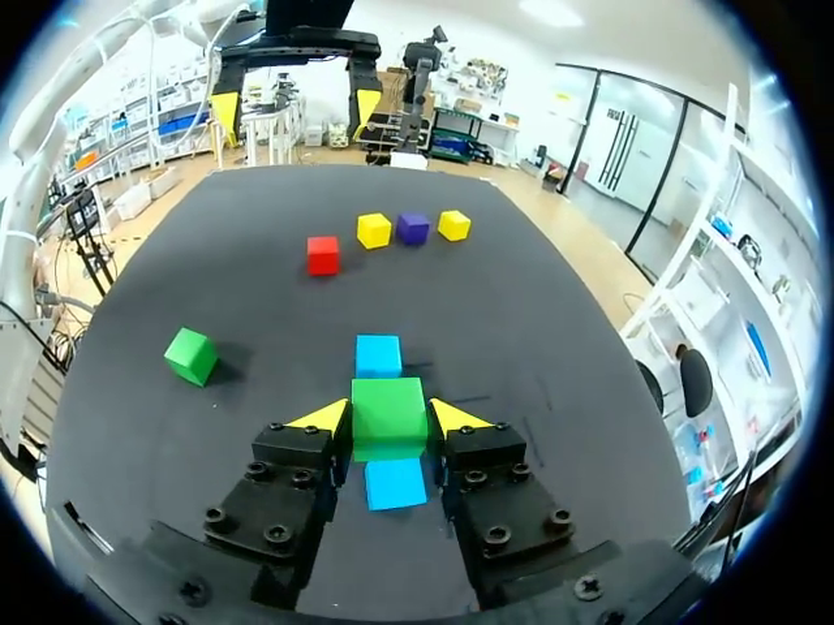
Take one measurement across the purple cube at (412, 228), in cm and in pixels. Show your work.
True span ≈ 4.2 cm
Endpoints: (411, 246), (414, 213)
Span in the image = √((414 − 411)² + (246 − 213)²) = 33 px
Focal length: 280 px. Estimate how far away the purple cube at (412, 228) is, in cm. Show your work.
Distance from the camera = focal length × true span ÷ span in the image = 280 × 4.2 ÷ 33 = 35.6 cm
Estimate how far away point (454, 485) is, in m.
0.061
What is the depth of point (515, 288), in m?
0.315
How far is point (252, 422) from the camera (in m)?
0.161
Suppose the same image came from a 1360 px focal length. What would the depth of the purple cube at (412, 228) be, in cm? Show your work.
Distance from the camera = focal length × true span ÷ span in the image = 1360 × 4.2 ÷ 33 = 173.1 cm
